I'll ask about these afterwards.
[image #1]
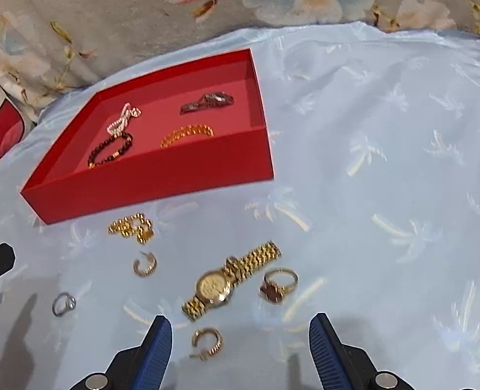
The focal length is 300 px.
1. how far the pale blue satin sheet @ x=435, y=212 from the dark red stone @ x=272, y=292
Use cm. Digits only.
13.4
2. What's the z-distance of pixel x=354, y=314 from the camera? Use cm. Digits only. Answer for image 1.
14.8
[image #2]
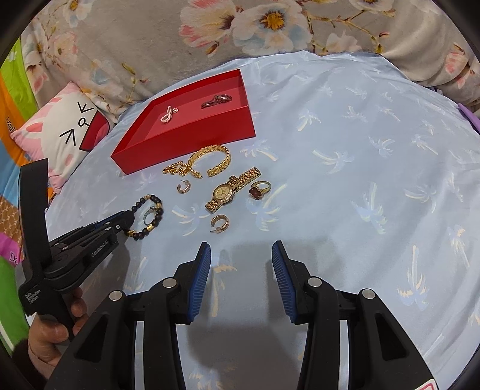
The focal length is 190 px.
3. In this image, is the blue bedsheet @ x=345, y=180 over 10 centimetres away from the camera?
Yes.
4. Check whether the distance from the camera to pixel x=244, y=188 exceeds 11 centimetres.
Yes.
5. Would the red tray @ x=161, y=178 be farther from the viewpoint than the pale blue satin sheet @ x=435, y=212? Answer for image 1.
Yes.
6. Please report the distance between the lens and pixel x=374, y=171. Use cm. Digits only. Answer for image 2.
16.6
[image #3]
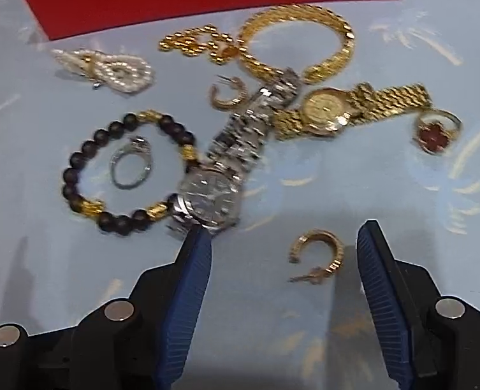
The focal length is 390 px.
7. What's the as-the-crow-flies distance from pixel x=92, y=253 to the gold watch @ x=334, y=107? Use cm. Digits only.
11.9
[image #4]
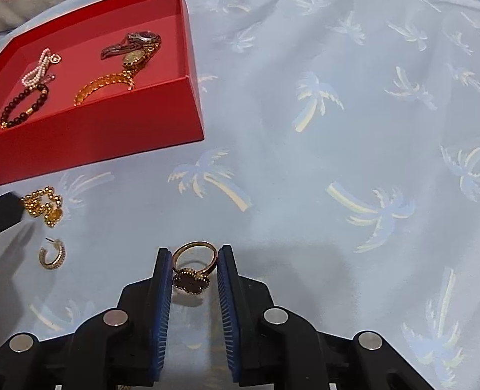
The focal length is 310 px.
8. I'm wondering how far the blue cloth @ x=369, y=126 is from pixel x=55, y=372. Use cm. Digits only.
20.8
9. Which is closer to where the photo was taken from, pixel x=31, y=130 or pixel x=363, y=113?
pixel x=31, y=130
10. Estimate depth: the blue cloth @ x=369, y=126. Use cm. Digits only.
19.1
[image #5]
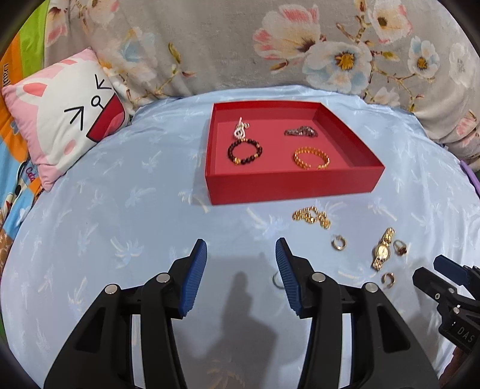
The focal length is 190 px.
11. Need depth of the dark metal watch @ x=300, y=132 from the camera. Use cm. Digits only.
33.4
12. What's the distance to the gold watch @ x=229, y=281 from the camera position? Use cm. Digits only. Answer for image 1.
17.6
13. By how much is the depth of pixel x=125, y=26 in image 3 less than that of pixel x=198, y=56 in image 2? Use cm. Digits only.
20.0
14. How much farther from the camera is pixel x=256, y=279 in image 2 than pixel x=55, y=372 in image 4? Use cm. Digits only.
7.8
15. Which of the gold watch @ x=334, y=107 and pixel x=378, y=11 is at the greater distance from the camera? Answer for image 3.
pixel x=378, y=11
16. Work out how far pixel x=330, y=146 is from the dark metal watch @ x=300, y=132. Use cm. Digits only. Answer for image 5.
6.6
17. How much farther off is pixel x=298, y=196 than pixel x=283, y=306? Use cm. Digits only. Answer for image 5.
8.3
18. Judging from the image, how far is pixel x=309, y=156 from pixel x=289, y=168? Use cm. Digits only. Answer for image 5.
5.3
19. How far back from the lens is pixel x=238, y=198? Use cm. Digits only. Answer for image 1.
23.9
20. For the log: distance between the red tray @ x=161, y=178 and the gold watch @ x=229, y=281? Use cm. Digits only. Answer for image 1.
11.0
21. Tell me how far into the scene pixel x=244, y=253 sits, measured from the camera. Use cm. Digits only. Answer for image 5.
17.9
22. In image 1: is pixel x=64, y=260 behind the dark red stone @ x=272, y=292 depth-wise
Yes.
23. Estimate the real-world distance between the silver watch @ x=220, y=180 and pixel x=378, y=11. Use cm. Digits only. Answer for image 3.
13.5
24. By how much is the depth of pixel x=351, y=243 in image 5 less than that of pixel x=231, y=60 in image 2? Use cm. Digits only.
26.2
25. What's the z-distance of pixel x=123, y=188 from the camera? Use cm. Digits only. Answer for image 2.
26.8
